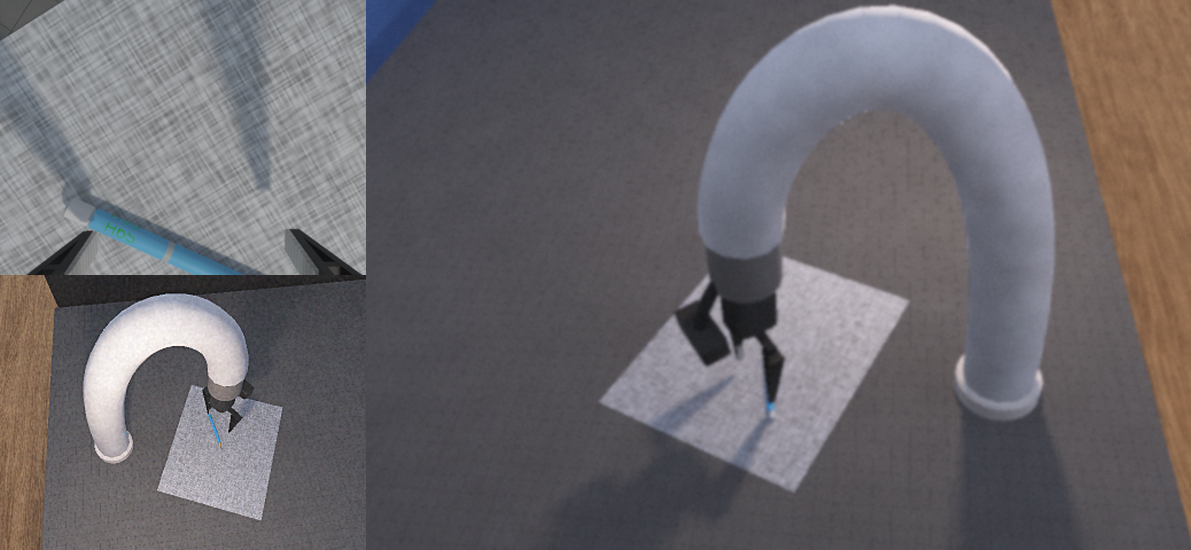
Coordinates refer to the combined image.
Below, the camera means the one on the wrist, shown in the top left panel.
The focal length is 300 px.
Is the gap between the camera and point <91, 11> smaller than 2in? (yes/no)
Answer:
No.
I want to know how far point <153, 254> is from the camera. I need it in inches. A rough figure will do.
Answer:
Around 5in.
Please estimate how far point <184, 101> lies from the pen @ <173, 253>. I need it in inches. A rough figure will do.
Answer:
Around 2in.
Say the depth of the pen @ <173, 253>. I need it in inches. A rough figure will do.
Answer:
Around 5in.
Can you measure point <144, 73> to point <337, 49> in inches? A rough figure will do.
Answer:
Around 3in.
